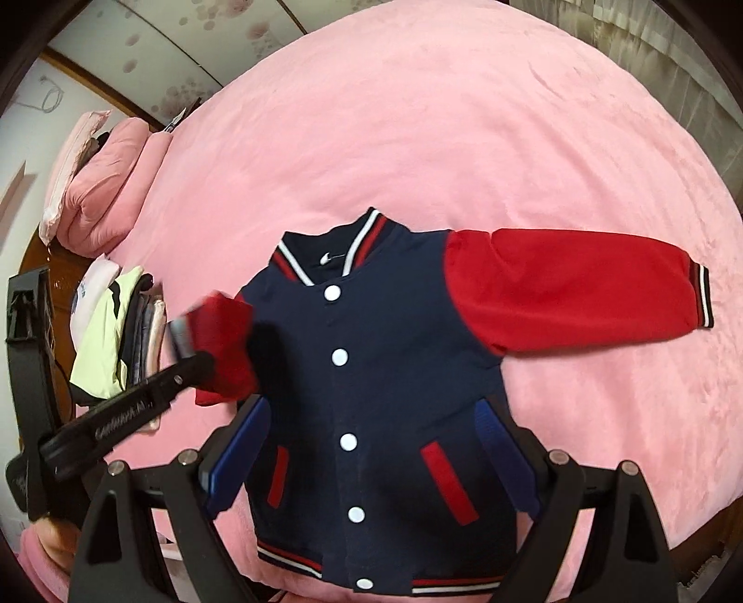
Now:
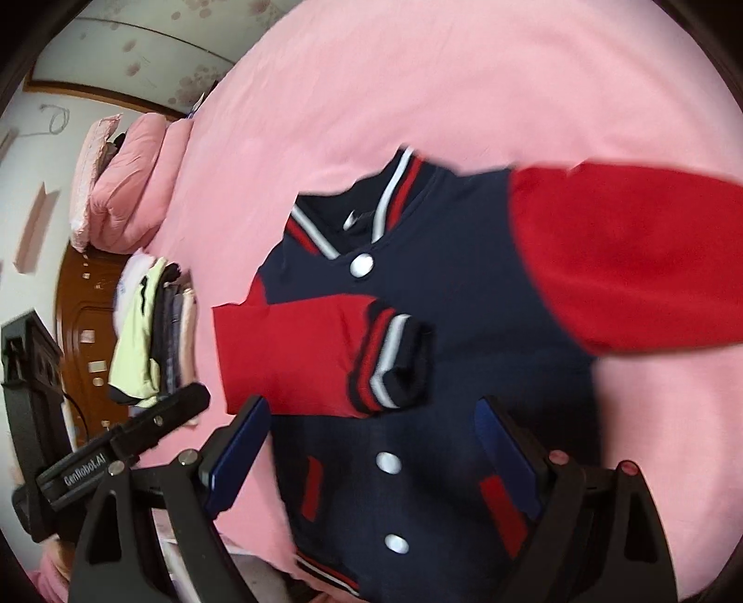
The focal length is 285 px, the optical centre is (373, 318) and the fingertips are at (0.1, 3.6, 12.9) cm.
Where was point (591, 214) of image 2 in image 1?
[499, 264]
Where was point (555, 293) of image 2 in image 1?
[470, 316]
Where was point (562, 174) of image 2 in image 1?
[484, 235]
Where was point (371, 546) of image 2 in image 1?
[335, 528]
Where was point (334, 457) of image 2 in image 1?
[300, 447]
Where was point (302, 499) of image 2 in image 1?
[268, 487]
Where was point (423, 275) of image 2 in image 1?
[378, 303]
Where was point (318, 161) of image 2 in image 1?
[301, 204]
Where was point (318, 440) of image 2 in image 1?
[287, 433]
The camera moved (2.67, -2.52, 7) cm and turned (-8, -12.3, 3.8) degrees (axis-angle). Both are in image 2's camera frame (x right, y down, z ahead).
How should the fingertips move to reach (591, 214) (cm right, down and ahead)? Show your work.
Match in image 1: (499, 264)
Lens distortion: too large to triangulate
Depth ~ 11.4 cm
Right of the camera ~ 11.9 cm
Down from the camera ~ -5.7 cm
Offset = (right, down, depth) - fingertips = (11.9, -5.7, 11.4) - (0.1, 3.6, 12.9) = (11.8, -9.3, -1.5) cm
Is that point where the fingertips would close? no
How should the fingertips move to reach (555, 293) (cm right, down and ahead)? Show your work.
Match in image 1: (470, 316)
Lens distortion: too large to triangulate
Depth ~ 13.1 cm
Right of the camera ~ 9.9 cm
Down from the camera ~ -1.4 cm
Offset = (right, down, depth) - fingertips = (9.9, -1.4, 13.1) - (0.1, 3.6, 12.9) = (9.8, -5.0, 0.2) cm
Is that point where the fingertips would close? no
